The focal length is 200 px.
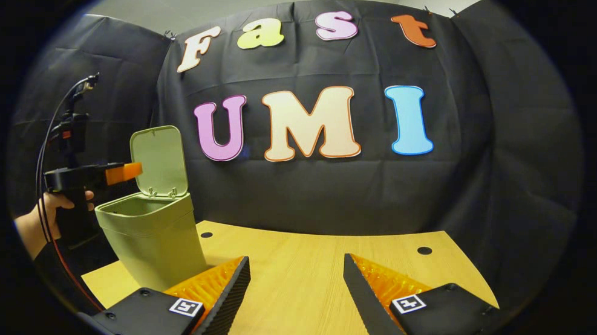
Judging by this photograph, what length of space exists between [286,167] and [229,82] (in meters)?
0.552

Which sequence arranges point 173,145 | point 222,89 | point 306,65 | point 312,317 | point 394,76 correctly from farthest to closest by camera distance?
point 222,89
point 306,65
point 394,76
point 173,145
point 312,317

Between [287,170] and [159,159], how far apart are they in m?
0.490

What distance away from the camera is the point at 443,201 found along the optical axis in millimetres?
644

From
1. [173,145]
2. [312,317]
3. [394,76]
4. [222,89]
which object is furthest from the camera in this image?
[222,89]

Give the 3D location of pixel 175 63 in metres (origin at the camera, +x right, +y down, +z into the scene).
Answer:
(-0.789, -0.776, 0.879)

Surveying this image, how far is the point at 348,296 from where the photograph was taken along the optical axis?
386mm

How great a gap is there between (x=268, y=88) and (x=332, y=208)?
645 millimetres

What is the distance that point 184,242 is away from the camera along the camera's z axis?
37.4 cm

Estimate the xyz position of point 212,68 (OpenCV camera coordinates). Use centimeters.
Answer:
(-45.7, -60.6, 83.2)

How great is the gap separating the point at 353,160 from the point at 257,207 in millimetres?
474

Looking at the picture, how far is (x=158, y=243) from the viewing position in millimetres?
285

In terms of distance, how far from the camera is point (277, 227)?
0.819m

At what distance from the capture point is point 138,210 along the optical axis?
0.431 meters

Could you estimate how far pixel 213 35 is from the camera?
81.4 cm

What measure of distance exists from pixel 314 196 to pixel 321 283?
1.315 ft

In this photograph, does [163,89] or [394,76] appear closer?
[394,76]

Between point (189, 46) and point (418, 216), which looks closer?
point (418, 216)

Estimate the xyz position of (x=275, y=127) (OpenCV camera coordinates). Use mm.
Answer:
(-95, -191, 783)

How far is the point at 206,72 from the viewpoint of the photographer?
841 millimetres

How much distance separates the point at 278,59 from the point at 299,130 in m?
0.411

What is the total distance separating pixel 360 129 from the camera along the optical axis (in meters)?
0.714

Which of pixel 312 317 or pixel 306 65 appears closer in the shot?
pixel 312 317
